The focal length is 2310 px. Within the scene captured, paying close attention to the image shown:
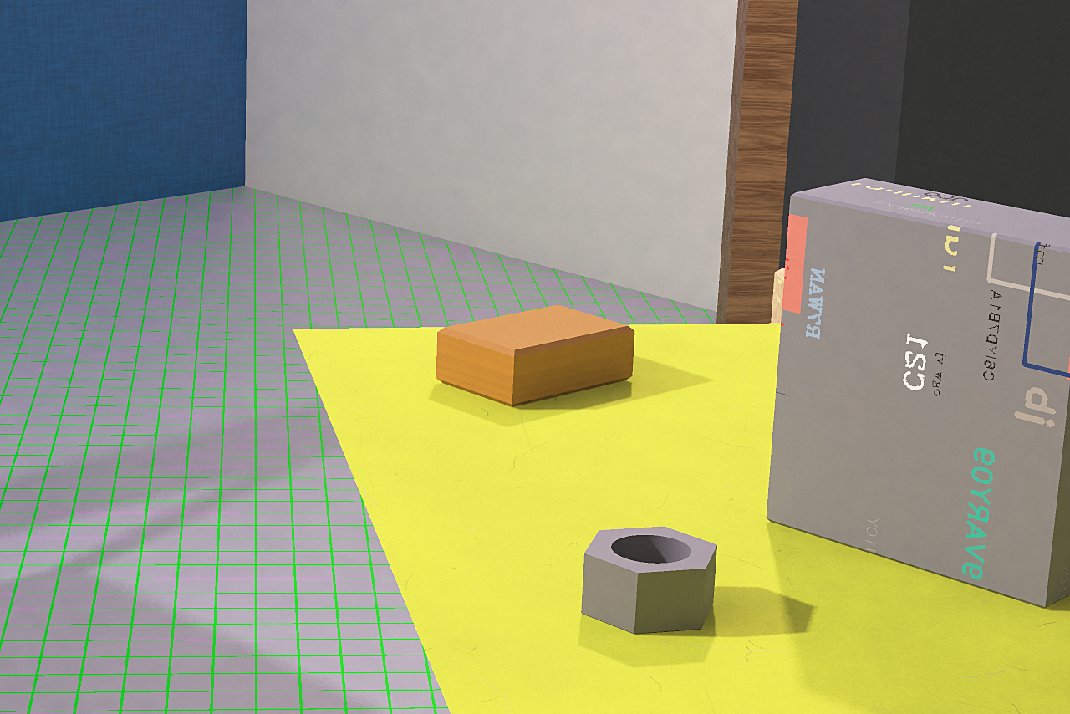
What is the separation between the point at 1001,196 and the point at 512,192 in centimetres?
246.0

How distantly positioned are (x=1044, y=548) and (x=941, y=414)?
0.120 ft

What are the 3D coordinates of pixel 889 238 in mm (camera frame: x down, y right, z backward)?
(-26, 78, -509)

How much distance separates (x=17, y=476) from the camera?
9.705 feet

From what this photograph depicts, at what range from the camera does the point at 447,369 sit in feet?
2.101

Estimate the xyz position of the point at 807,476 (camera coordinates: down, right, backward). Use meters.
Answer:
(0.028, 0.063, -0.535)

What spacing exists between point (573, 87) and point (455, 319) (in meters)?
0.533

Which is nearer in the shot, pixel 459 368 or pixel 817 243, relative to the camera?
pixel 817 243

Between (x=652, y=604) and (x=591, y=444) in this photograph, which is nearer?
(x=652, y=604)

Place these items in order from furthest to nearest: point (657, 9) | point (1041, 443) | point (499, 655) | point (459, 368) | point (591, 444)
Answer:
1. point (657, 9)
2. point (459, 368)
3. point (591, 444)
4. point (1041, 443)
5. point (499, 655)

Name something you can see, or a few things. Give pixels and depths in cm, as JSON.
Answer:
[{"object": "nut", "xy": [649, 579], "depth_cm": 47.3}]

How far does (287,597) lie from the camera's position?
260.1 cm

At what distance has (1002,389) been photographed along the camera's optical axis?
496mm

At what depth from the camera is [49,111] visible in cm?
437.3

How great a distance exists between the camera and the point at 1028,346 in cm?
49.0

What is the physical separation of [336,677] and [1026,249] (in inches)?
77.35

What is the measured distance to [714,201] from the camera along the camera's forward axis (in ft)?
12.775

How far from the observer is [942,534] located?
51.3 centimetres
